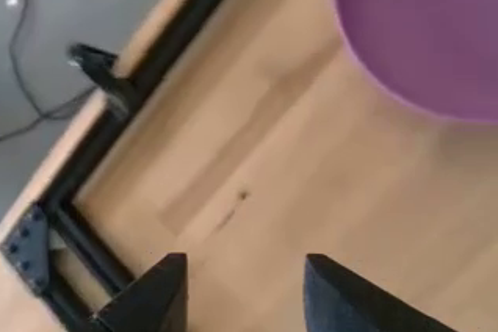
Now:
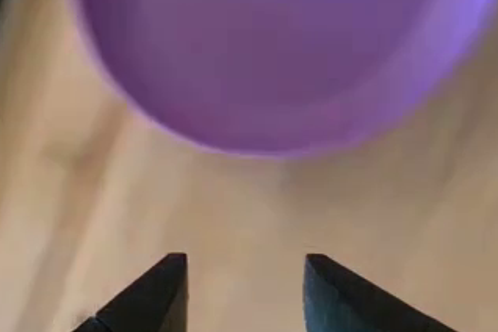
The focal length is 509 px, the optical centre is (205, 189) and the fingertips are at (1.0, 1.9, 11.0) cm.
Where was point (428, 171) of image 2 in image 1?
out of view
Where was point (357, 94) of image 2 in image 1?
out of view
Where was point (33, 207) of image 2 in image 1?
[233, 105]
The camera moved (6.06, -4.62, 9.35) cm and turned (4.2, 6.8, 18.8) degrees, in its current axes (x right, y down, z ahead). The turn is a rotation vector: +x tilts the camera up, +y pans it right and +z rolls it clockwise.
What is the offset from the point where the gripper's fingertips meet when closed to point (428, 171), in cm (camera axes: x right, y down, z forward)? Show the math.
Same point in image 1: out of view, so can't triangulate
Depth by eye: about 23.5 cm
Right of the camera = (x - centre x) * depth / focal length = (428 - 205) * 23.5 / 509 = 10.3 cm
Down from the camera = (y - centre y) * depth / focal length = (171 - 189) * 23.5 / 509 = -0.8 cm
Offset = (right, down, depth) - fingertips = (10.3, -0.8, 23.5) - (1.0, 1.9, 11.0) = (9.3, -2.7, 12.5) cm
Would the fingertips close on that exact spot? no
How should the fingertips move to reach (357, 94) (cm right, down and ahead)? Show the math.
Same point in image 1: out of view, so can't triangulate
Depth by eye: about 23.4 cm
Right of the camera = (x - centre x) * depth / focal length = (357 - 205) * 23.4 / 509 = 7.0 cm
Down from the camera = (y - centre y) * depth / focal length = (94 - 189) * 23.4 / 509 = -4.4 cm
Offset = (right, down, depth) - fingertips = (7.0, -4.4, 23.4) - (1.0, 1.9, 11.0) = (6.0, -6.3, 12.4) cm
Would the fingertips close on that exact spot? no
